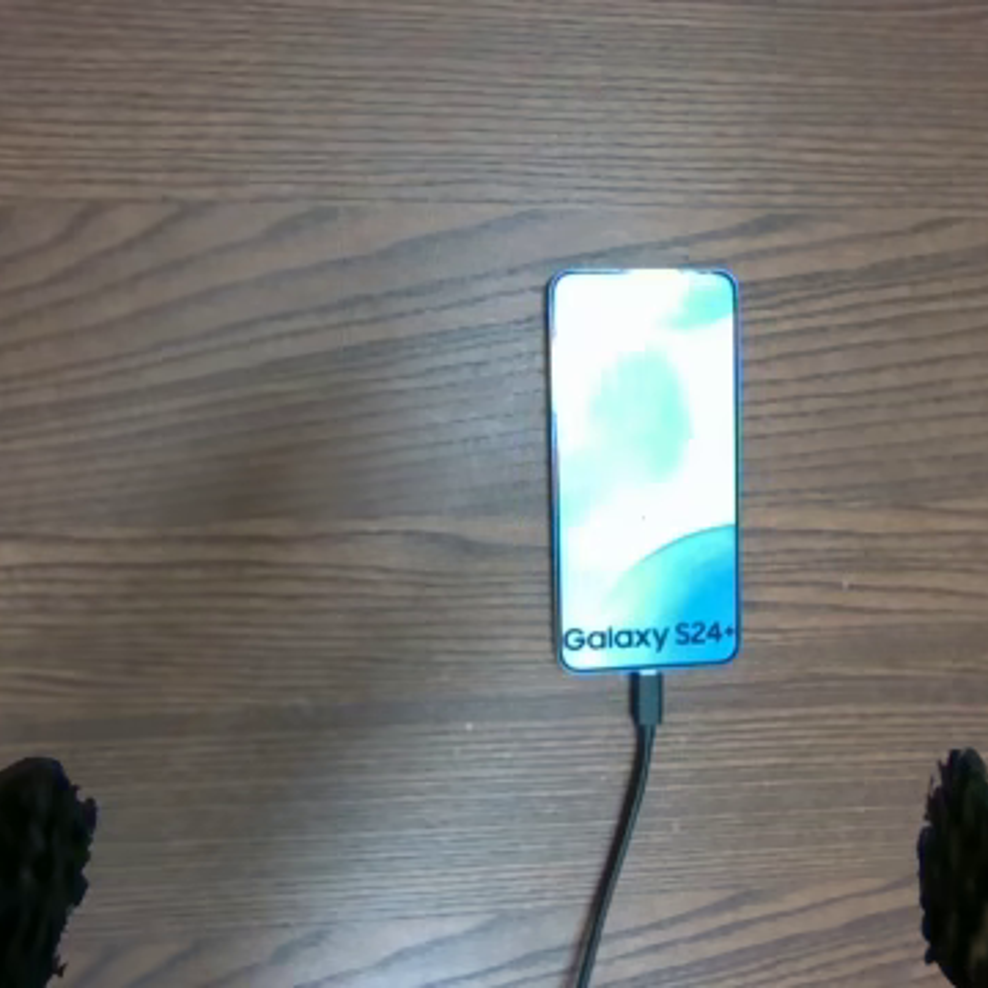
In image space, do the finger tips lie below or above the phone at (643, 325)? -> below
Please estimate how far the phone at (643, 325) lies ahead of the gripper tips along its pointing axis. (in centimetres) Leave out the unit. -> 26.9
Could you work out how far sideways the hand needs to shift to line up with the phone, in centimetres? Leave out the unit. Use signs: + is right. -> 4.9
